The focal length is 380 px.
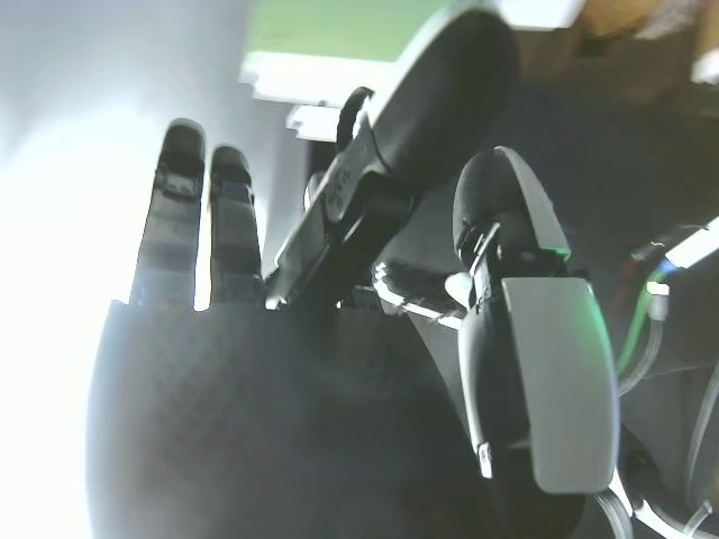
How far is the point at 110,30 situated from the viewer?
0.308 m

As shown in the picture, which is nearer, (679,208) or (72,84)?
(72,84)

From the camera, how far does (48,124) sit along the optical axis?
28.4cm

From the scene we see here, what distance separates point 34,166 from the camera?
280mm

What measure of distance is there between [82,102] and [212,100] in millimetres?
164

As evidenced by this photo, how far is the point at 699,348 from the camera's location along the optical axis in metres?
0.801

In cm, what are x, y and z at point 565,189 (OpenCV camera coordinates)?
(41.3, -22.7, 78.8)

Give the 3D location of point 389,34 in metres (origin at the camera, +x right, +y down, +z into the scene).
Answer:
(0.014, -0.201, 0.283)

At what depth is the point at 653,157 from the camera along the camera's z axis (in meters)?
0.800

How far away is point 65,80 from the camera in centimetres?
28.6

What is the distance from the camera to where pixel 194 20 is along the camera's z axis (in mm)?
380

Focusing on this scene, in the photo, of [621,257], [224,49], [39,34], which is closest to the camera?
[39,34]

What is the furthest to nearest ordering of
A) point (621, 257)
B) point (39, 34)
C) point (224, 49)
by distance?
point (621, 257)
point (224, 49)
point (39, 34)

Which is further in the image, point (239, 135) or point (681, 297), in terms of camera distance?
point (681, 297)

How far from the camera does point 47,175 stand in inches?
11.50

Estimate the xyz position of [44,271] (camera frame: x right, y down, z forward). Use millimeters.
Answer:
(-274, -21, 305)

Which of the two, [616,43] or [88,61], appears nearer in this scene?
[88,61]

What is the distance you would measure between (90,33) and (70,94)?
53 millimetres

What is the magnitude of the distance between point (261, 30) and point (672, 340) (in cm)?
95.0

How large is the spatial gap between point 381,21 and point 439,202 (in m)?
0.514

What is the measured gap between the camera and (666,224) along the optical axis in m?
0.792

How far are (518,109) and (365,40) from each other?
0.631 metres
